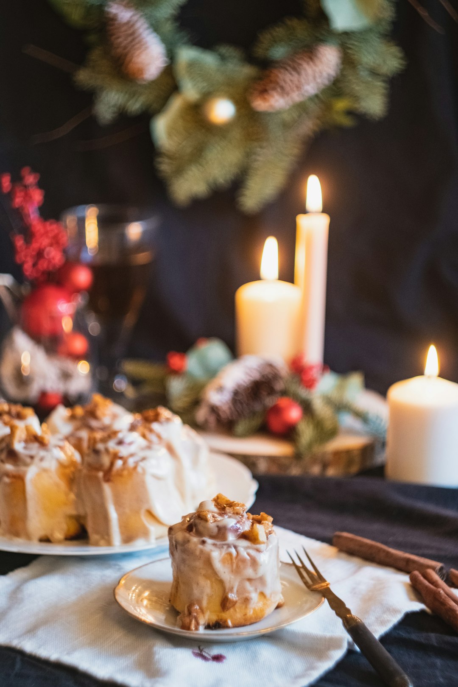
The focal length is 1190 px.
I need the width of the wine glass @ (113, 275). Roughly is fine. Approx. 80 mm.
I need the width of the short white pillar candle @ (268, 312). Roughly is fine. Approx. 60 mm.
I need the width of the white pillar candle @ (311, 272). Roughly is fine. Approx. 28 mm.
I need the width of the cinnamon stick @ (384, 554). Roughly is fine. Approx. 14 mm.
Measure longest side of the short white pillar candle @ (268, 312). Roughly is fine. Approx. 113 mm.
